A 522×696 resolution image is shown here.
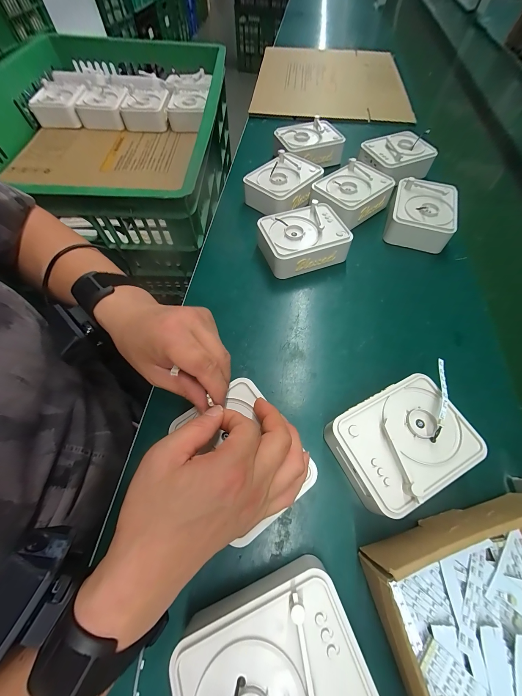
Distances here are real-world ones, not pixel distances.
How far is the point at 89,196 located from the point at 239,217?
228mm

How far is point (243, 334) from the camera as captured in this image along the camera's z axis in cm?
33.4

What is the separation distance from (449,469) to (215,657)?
0.772ft

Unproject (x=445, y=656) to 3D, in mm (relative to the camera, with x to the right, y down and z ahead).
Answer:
(144, 239, 170)

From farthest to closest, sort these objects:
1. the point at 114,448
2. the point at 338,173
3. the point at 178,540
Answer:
the point at 338,173, the point at 114,448, the point at 178,540

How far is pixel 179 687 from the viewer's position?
0.504 feet

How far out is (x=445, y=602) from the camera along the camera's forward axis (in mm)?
188

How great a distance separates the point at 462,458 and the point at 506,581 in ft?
0.33

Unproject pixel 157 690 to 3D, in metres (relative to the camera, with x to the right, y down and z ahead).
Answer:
(-0.076, 0.258, 0.174)

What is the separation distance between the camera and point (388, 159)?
0.46 metres

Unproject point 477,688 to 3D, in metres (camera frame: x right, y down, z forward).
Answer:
(0.162, 0.252, 0.160)

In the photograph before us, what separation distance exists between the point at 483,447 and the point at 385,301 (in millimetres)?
215

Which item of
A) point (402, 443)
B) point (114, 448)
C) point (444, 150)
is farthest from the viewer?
point (444, 150)

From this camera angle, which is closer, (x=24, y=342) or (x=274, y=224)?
(x=24, y=342)

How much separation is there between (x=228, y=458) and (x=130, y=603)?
0.297ft

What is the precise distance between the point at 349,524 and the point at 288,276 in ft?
1.06

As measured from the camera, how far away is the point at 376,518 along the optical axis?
0.23m

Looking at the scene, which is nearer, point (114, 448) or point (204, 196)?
point (114, 448)

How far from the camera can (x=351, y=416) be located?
9.27 inches

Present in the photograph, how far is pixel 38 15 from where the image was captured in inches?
44.50

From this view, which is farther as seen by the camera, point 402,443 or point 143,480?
point 402,443

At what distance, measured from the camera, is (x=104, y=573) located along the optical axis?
0.14 m

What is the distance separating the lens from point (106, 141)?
63.5cm
